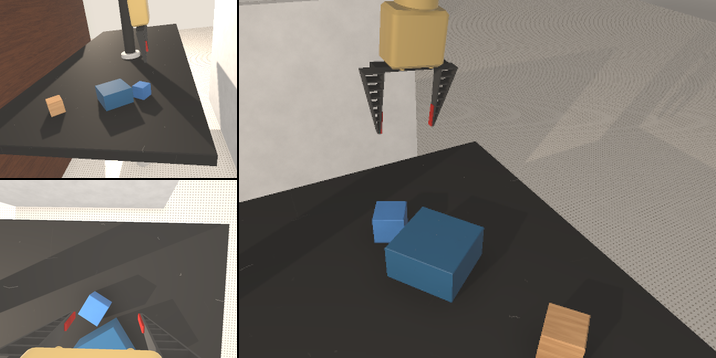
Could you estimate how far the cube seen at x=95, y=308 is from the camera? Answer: 0.253 m
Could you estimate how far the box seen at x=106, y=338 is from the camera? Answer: 0.244 m
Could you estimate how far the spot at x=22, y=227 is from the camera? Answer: 0.301 m
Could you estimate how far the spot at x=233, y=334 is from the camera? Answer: 0.933 m
